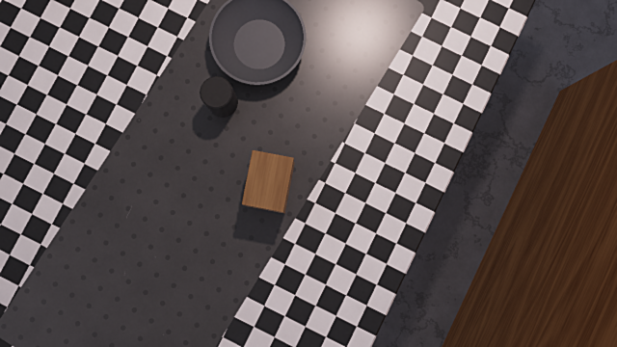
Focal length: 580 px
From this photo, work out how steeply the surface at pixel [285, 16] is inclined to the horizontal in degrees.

47

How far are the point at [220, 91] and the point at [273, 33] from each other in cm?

11.2

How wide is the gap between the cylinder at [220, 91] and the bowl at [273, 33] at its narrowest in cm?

0.9

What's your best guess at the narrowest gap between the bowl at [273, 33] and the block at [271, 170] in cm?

8.0

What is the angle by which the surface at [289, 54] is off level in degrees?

45

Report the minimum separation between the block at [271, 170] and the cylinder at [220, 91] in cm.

5.9

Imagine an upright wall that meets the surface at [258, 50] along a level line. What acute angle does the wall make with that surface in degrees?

90

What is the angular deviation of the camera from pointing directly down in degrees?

6

